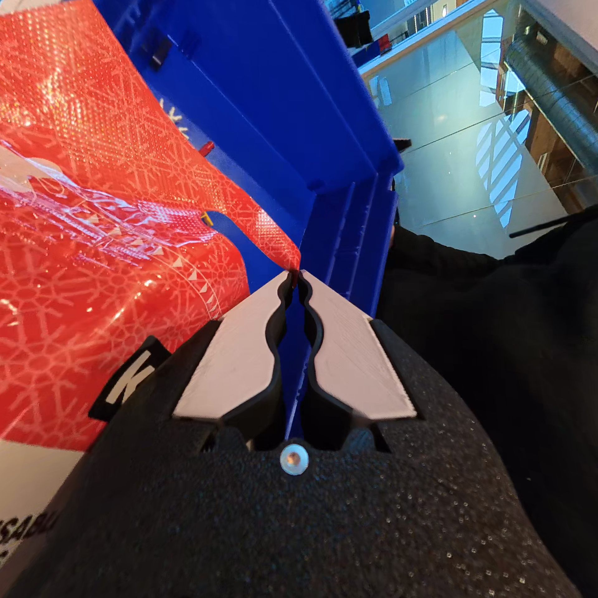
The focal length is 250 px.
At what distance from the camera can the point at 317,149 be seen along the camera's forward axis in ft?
0.802

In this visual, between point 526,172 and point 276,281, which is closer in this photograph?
point 276,281

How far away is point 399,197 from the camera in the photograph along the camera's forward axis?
2251 millimetres

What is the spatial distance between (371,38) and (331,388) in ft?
7.474

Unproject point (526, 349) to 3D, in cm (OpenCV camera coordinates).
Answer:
(19.1, 4.3, 21.1)

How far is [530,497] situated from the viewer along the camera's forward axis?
0.171m

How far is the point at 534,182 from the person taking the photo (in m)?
1.708

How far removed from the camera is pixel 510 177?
5.923ft

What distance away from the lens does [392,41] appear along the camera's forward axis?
3701 mm

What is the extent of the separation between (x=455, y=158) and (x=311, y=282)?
2673 mm

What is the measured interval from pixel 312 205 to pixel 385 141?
3.93 inches

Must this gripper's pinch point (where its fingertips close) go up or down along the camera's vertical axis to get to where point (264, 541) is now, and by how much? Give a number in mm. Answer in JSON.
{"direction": "down", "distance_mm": 55}

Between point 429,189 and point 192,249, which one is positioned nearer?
point 192,249

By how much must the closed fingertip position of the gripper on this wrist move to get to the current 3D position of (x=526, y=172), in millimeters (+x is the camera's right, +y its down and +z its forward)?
(1600, -871, 1610)

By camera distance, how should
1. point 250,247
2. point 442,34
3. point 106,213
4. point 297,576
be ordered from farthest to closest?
point 442,34 > point 250,247 > point 106,213 > point 297,576

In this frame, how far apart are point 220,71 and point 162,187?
0.165 metres

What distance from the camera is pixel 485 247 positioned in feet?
5.559

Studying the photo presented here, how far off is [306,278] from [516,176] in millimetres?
2437

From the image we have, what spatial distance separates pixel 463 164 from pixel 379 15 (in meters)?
3.396

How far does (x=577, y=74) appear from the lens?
2536 millimetres

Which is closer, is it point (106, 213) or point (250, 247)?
point (106, 213)

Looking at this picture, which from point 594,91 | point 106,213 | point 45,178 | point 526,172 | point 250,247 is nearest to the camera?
point 45,178

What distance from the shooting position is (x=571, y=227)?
0.272 metres

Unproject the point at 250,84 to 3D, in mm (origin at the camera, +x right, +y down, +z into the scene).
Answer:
(-38, -169, 198)

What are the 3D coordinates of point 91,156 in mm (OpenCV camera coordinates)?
(-74, -51, 90)

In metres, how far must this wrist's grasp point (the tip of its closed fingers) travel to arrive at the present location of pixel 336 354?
0.079

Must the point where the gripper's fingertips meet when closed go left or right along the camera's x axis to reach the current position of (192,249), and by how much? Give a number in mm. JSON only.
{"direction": "left", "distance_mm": 42}
